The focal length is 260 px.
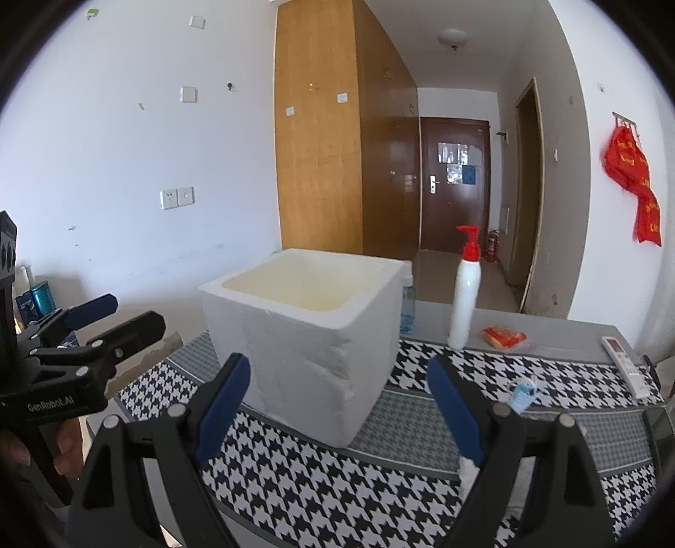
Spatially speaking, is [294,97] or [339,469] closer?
[339,469]

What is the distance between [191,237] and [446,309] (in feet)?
3.684

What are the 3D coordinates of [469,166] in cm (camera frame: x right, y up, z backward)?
(185.2, 169.2, -301.3)

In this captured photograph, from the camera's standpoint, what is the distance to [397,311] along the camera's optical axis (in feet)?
1.018

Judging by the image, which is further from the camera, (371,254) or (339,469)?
(371,254)

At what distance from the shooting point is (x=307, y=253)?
36.1cm

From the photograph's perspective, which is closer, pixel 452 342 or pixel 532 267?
pixel 452 342

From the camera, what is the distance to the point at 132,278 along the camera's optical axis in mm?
823

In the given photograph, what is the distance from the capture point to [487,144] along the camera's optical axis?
275.7cm

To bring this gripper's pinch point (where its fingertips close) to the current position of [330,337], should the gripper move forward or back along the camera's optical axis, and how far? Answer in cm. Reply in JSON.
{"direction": "forward", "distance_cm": 5.0}

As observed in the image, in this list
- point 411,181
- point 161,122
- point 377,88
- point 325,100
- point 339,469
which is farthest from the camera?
point 411,181

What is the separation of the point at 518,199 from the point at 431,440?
274.2 cm

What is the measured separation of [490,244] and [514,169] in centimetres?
121.2

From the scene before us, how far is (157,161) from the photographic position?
81.2 centimetres

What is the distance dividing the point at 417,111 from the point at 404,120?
115.1 centimetres

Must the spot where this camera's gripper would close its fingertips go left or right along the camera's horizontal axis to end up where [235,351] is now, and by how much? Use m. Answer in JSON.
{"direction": "left", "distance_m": 0.108}

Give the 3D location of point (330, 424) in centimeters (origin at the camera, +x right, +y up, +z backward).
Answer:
(-0.7, -13.1, -22.1)

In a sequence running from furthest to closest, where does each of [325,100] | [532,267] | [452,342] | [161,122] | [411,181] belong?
[411,181] → [532,267] → [325,100] → [161,122] → [452,342]

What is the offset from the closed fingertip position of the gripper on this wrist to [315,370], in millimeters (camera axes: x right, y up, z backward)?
(-19, -30, -70)

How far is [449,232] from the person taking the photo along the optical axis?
3486 mm

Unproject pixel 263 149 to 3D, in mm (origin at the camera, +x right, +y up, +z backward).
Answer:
(-459, 843, -1378)

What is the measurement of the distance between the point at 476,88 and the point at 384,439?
4173 mm

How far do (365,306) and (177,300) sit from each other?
1.151 metres

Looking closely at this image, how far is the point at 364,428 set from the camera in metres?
0.265

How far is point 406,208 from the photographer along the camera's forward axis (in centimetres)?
257.7

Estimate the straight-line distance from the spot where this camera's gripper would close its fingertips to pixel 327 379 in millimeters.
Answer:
79

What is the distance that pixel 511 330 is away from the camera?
0.373m
